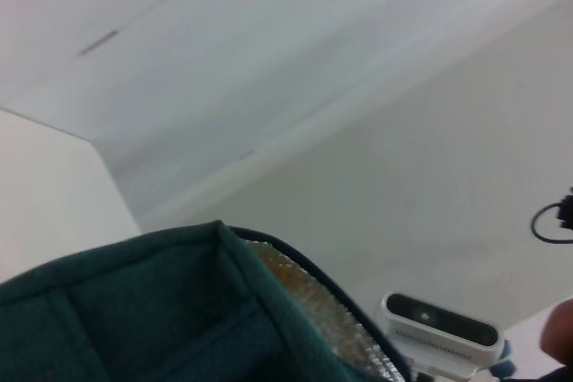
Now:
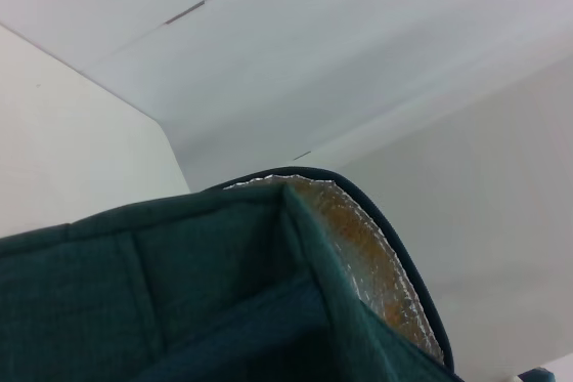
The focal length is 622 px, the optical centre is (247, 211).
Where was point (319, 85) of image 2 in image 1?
[252, 90]
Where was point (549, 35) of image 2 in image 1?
[476, 19]
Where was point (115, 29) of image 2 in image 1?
[28, 64]
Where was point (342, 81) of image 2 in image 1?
[274, 84]
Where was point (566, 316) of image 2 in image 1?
[514, 287]
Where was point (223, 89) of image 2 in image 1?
[153, 104]
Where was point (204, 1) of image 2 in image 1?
[116, 31]
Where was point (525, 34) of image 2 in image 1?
[451, 22]
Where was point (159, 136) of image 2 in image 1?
[93, 156]
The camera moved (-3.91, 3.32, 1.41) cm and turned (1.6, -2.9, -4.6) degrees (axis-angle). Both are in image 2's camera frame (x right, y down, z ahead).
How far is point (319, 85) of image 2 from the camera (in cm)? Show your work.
Match in image 1: (252, 90)
Lens distortion: small
With the camera's turn undone = (252, 90) rotated by (-1.6, 2.9, 4.6) degrees = (292, 110)
Parallax in x = 292 - 319 = -27 px
Pixels from centre = 292 - 247 = 45 px
Depth = (focal length · move right - pixels from centre · move ahead) / parallax = (622 · (-3.91) - 45 · 1.41) / (-27) = (-2432.02 - 63.45) / (-27) = -2495.47 / (-27) = 92.4 cm
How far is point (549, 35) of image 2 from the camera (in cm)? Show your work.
Match in image 1: (476, 19)
Lens distortion: small
With the camera's turn undone = (476, 19) rotated by (-1.6, 2.9, 4.6) degrees = (525, 55)
Parallax in x = 525 - 549 = -24 px
Pixels from centre = 525 - 247 = 278 px
Depth = (focal length · move right - pixels from centre · move ahead) / parallax = (622 · (-3.91) - 278 · 1.41) / (-24) = (-2432.02 - 391.98) / (-24) = -2824 / (-24) = 117.7 cm
